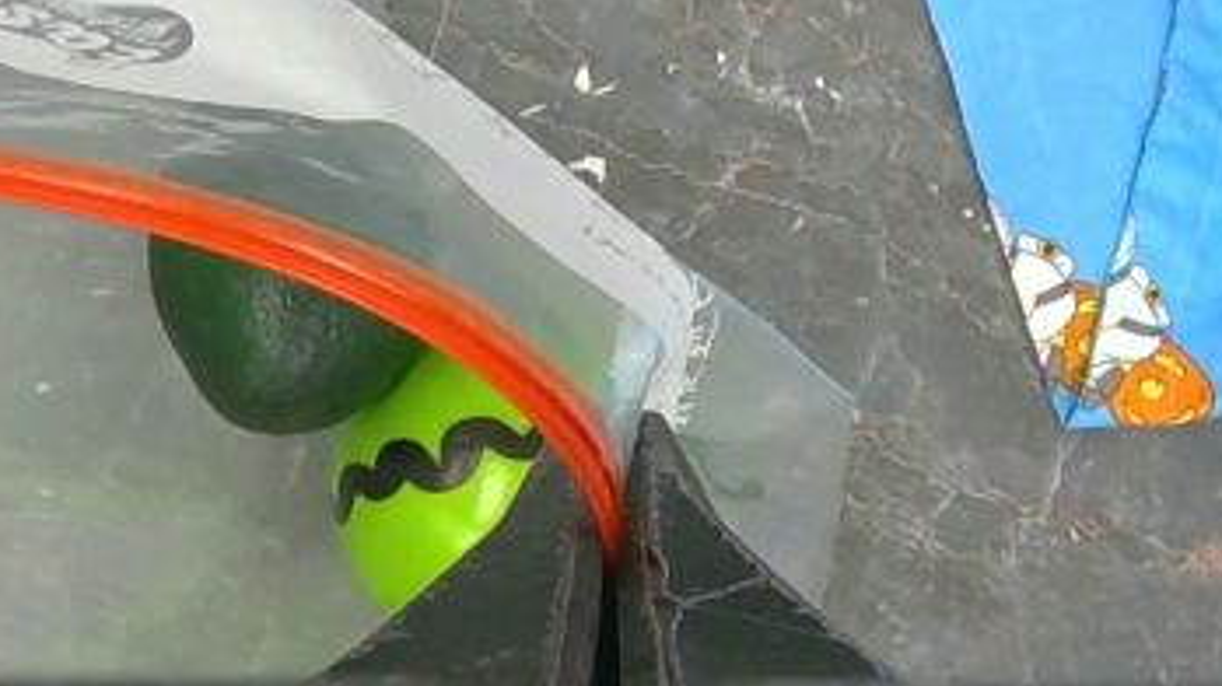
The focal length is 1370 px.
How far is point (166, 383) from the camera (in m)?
0.349
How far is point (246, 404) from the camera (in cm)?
27.8
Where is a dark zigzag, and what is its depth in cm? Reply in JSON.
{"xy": [400, 463], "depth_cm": 28.9}
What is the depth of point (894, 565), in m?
0.396
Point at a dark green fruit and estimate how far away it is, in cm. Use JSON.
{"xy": [285, 358], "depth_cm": 27.1}
